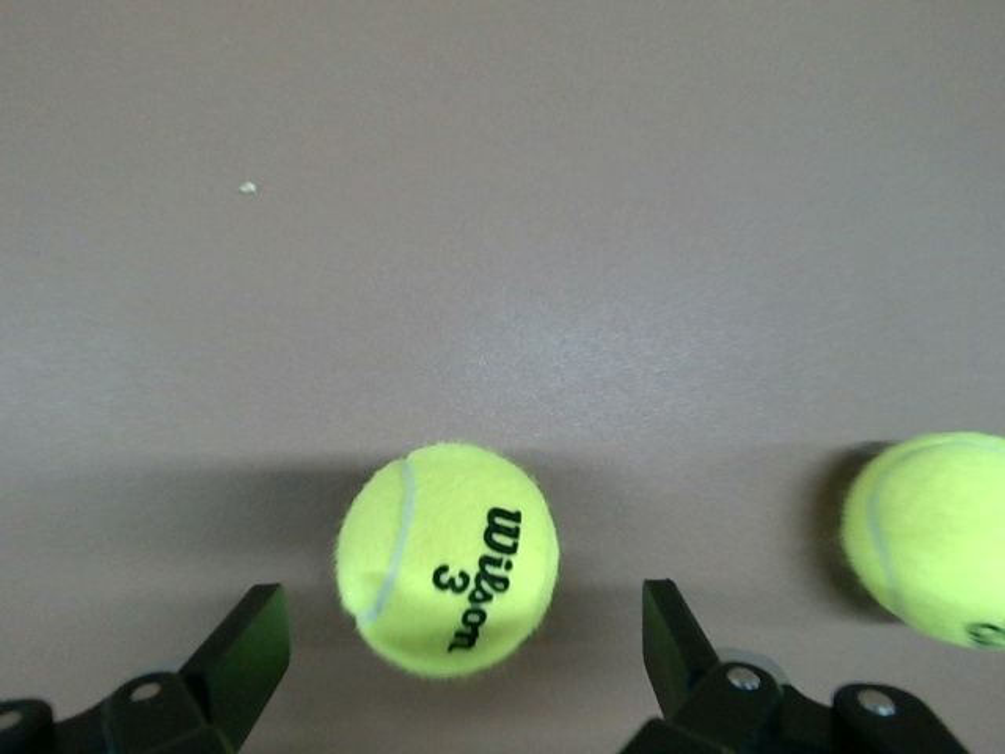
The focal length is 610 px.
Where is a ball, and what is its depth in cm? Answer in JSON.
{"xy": [448, 556], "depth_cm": 16.3}
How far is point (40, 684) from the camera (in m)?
0.209
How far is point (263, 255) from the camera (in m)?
0.226
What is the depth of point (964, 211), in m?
0.235
